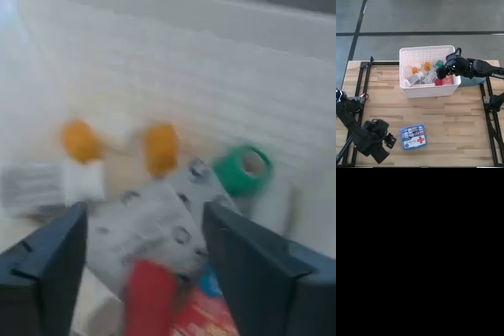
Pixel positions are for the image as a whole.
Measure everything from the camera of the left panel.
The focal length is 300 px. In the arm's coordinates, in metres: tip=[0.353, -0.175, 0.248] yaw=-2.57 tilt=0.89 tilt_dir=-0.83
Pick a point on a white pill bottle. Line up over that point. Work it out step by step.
White pill bottle: at (46, 185)
Spot straight below the gripper: (179, 293)
Error right in the picture ≈ -0.125 m
Error up in the picture ≈ 0.101 m
Picture right, in the arm's axes = (cos(yaw), sin(yaw)) = (cos(-2.57), sin(-2.57)) = (-0.841, -0.541)
Picture up, in the arm's axes = (-sin(yaw), cos(yaw)) = (0.541, -0.841)
Move = error right × picture right + error up × picture up = -0.125 × (-0.841, -0.541) + 0.101 × (0.541, -0.841) = (0.160, -0.017) m
Goal = tip + move = (0.353, -0.175) + (0.160, -0.017) = (0.513, -0.192) m
Length of the move = √(0.160² + (-0.017)²) = 0.161 m
Lined up before the move (within 0.02 m)? 0.161 ≥ 0.02, so no
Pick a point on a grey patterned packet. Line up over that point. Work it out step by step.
Grey patterned packet: at (148, 229)
Spot straight below the gripper: (179, 293)
Error right in the picture ≈ -0.025 m
Error up in the picture ≈ 0.060 m
Picture right, in the arm's axes = (cos(yaw), sin(yaw)) = (cos(-2.57), sin(-2.57)) = (-0.841, -0.541)
Picture up, in the arm's axes = (-sin(yaw), cos(yaw)) = (0.541, -0.841)
Move = error right × picture right + error up × picture up = -0.025 × (-0.841, -0.541) + 0.060 × (0.541, -0.841) = (0.053, -0.037) m
Goal = tip + move = (0.353, -0.175) + (0.053, -0.037) = (0.406, -0.212) m
Length of the move = √(0.053² + (-0.037)²) = 0.065 m
Lined up before the move (within 0.02 m)? 0.065 ≥ 0.02, so no
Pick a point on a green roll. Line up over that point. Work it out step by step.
Green roll: at (244, 168)
Spot straight below the gripper: (179, 293)
Error right in the picture ≈ 0.077 m
Error up in the picture ≈ 0.117 m
Picture right, in the arm's axes = (cos(yaw), sin(yaw)) = (cos(-2.57), sin(-2.57)) = (-0.841, -0.541)
Picture up, in the arm's axes = (-sin(yaw), cos(yaw)) = (0.541, -0.841)
Move = error right × picture right + error up × picture up = 0.077 × (-0.841, -0.541) + 0.117 × (0.541, -0.841) = (-0.001, -0.140) m
Goal = tip + move = (0.353, -0.175) + (-0.001, -0.140) = (0.352, -0.315) m
Length of the move = √((-0.001)² + (-0.140)²) = 0.140 m
Lined up before the move (within 0.02 m)? 0.140 ≥ 0.02, so no
